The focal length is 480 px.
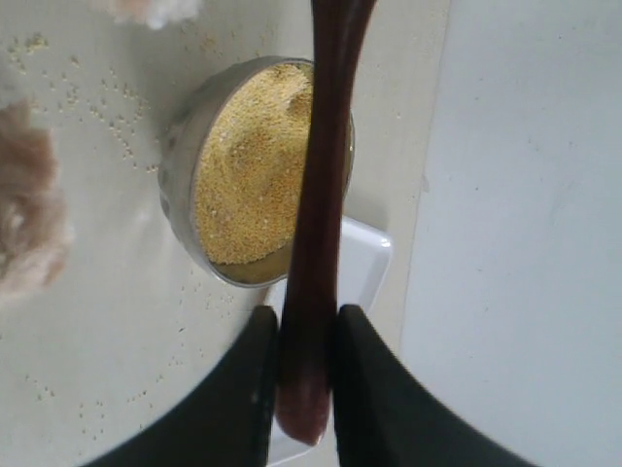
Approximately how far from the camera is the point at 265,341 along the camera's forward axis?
9.6 cm

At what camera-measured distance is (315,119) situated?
10.9 cm

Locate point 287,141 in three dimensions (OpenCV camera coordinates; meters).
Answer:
(-0.014, -0.046, 0.308)

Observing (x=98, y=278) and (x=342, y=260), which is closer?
(x=98, y=278)

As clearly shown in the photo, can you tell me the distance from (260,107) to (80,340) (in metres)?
0.175

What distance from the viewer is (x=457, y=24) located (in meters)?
0.497

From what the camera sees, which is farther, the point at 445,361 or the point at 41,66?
the point at 445,361

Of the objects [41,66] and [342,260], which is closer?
[41,66]

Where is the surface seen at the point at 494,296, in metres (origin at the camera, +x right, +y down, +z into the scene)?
(0.216, 0.096, 0.560)

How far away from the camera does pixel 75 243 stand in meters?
0.267

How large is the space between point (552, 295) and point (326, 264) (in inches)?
18.99

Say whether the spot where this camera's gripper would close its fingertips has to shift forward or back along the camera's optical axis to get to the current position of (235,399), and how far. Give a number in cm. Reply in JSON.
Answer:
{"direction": "back", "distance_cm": 4.4}

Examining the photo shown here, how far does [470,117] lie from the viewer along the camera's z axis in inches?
20.31

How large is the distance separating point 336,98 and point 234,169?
191mm

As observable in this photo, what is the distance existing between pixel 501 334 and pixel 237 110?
44.8 centimetres

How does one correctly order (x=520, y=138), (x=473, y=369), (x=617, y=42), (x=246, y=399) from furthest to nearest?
(x=473, y=369)
(x=520, y=138)
(x=617, y=42)
(x=246, y=399)

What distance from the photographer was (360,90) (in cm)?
42.4

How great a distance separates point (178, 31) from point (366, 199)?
272 mm

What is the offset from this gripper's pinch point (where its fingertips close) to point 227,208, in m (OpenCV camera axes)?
(-0.049, -0.035, 0.172)

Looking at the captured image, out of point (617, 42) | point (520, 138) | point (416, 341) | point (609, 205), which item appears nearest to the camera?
point (617, 42)

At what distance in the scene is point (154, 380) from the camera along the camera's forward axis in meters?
0.344

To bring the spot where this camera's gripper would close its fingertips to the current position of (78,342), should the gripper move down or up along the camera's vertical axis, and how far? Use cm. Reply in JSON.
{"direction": "down", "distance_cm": 4.5}

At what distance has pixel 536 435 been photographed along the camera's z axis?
1.885 ft

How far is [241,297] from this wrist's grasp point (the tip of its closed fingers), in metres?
0.277

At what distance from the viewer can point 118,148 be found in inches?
10.55

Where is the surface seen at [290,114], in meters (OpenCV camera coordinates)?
(-0.011, -0.061, 0.296)

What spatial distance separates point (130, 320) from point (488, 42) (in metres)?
0.415
